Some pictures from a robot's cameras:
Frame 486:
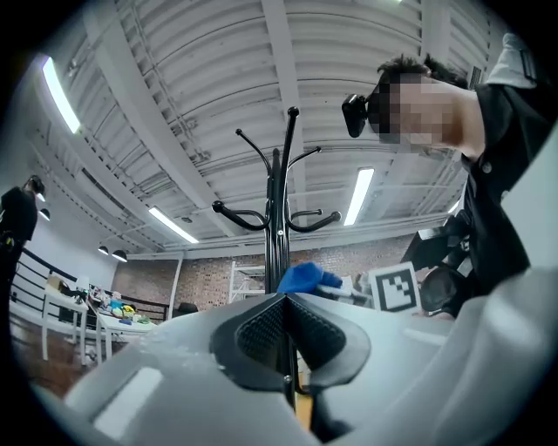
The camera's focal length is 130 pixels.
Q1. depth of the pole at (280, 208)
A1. 27 centimeters

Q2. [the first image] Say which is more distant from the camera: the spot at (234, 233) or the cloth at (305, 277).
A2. The spot at (234, 233)

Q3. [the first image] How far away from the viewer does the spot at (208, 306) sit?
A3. 257 centimeters

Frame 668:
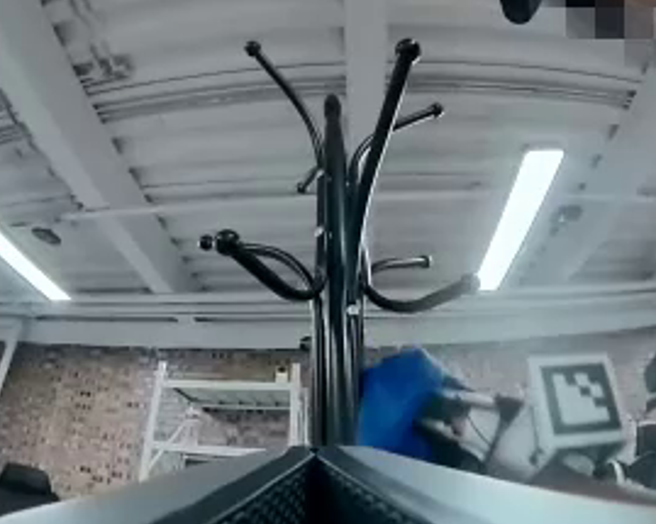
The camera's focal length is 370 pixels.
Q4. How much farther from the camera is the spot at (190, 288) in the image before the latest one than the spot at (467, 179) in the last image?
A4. 45 centimeters

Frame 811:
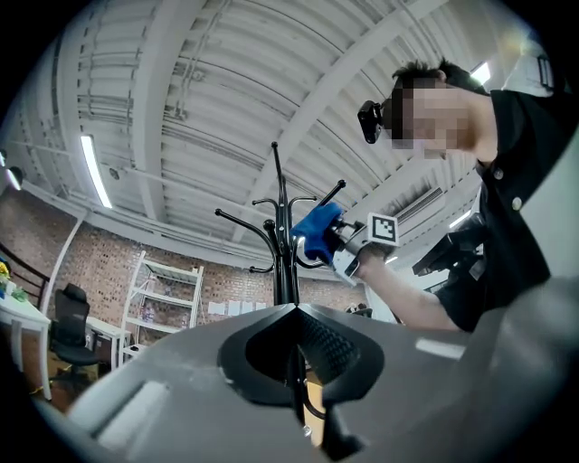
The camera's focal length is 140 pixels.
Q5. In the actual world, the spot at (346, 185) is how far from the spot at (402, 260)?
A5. 382 centimeters

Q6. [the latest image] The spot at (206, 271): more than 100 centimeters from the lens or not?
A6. Yes

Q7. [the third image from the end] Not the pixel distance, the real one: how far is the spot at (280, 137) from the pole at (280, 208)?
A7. 166 centimeters

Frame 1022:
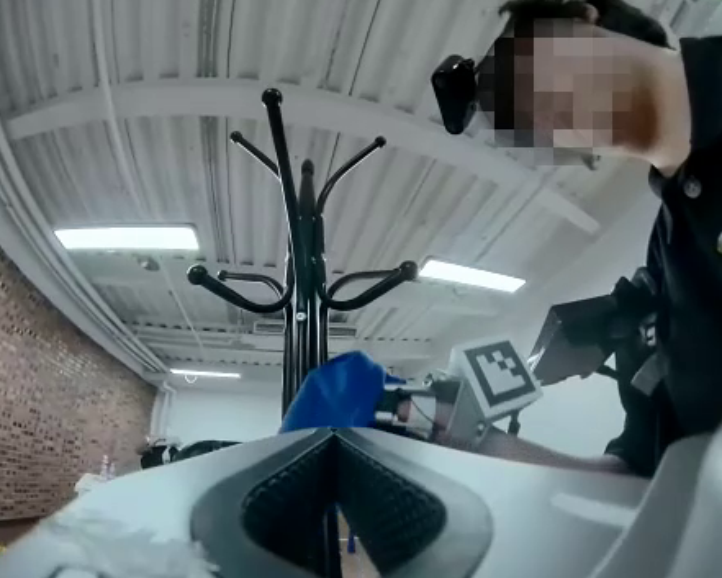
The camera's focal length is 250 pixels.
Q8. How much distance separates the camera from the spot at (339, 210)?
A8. 213 centimeters

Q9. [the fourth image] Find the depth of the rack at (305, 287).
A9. 28 centimeters

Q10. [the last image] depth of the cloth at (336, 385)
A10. 20 centimeters

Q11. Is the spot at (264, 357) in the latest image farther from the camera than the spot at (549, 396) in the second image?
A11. Yes

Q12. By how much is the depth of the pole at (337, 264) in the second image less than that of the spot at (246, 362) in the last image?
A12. 431 centimeters

